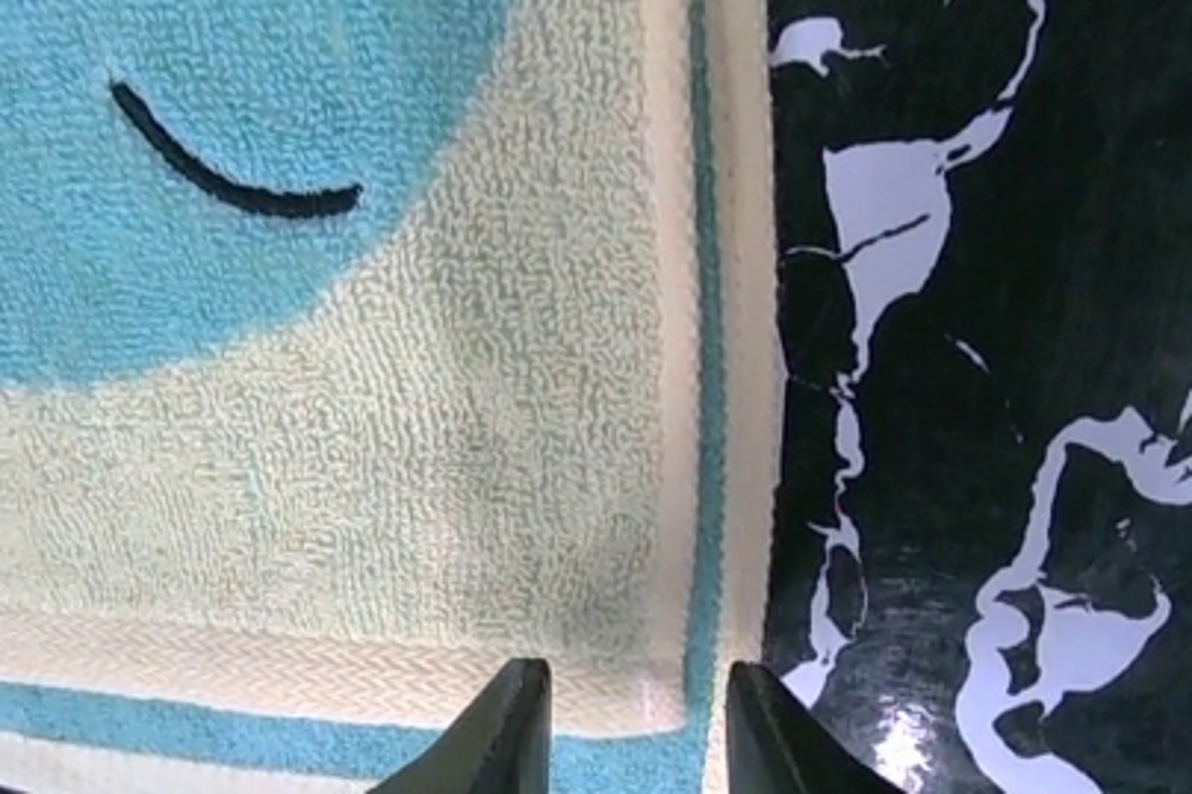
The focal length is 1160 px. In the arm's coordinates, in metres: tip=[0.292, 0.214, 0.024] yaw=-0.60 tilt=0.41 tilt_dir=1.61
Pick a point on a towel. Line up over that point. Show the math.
Towel: pixel (137, 411)
Where the gripper would land: (661, 630)
Gap right in the image ≈ -0.072 m
Gap up in the image ≈ 0.028 m
Image right, in the arm's axes = (cos(yaw), sin(yaw)) = (cos(-0.60), sin(-0.60)) = (0.825, -0.565)
Image up, in the arm's axes = (-sin(yaw), cos(yaw)) = (0.565, 0.825)
Move = gap right × image right + gap up × image up = -0.072 × (0.825, -0.565) + 0.028 × (0.565, 0.825) = (-0.044, 0.064) m
Goal = tip + move = (0.292, 0.214) + (-0.044, 0.064) = (0.248, 0.278) m
Distance to move = √((-0.044)² + 0.064²) = 0.078 m
Lined up already (within 0.02 m)? 0.078 ≥ 0.02, so no
